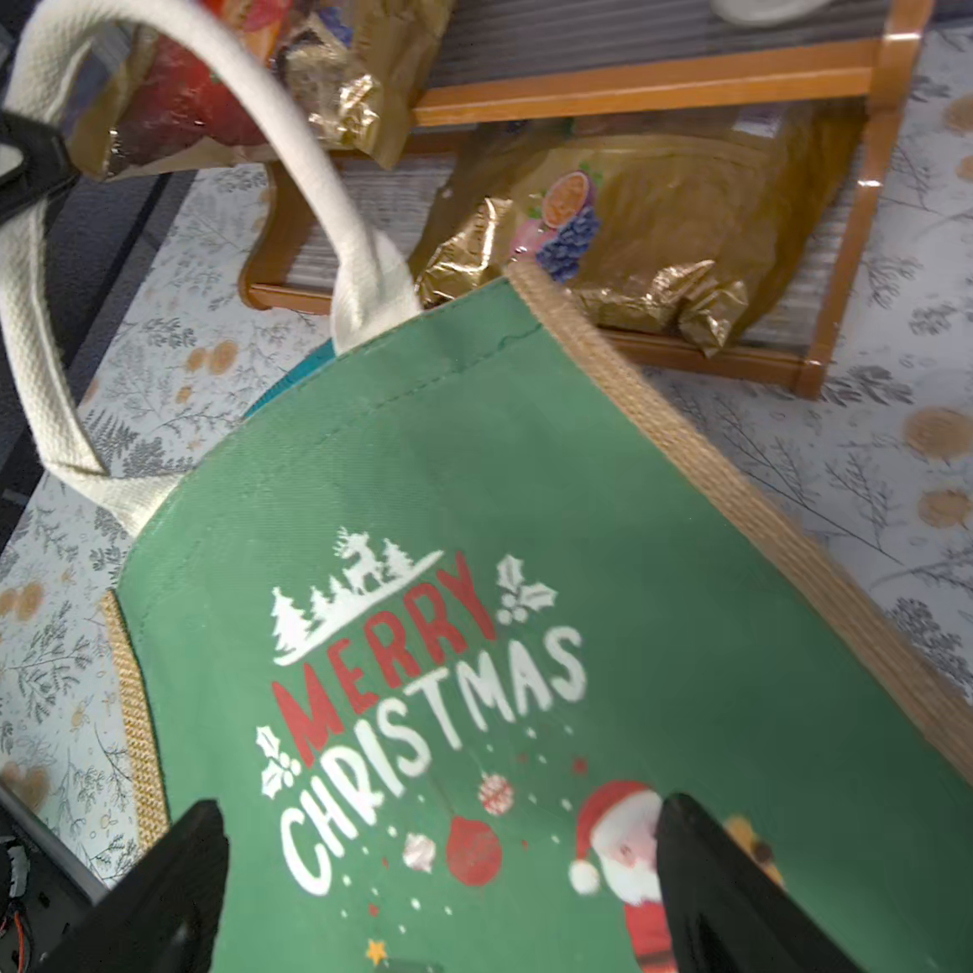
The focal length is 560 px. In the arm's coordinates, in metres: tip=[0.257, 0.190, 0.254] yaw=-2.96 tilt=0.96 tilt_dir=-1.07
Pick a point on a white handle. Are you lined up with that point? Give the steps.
White handle: pixel (28, 348)
Going straight down, the gripper lands at: (553, 813)
Gap right in the image: about -0.160 m
Gap up in the image: about 0.139 m
Image right, in the arm's axes = (cos(yaw), sin(yaw)) = (cos(-2.96), sin(-2.96)) = (-0.984, -0.181)
Image up, in the arm's axes = (-sin(yaw), cos(yaw)) = (0.181, -0.984)
Move = gap right * image right + gap up * image up = -0.160 * (-0.984, -0.181) + 0.139 * (0.181, -0.984) = (0.183, -0.108) m
Goal = tip + move = (0.257, 0.190) + (0.183, -0.108) = (0.440, 0.082) m
Length of the move = sqrt(0.183^2 + (-0.108)^2) = 0.212 m
Lined up (within 0.02 m)? 0.212 >= 0.02, so no
